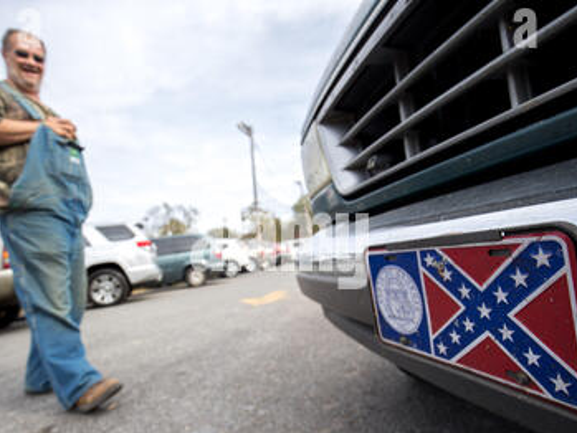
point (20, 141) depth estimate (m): 1.9
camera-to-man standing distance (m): 1.8
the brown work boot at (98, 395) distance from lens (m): 1.8
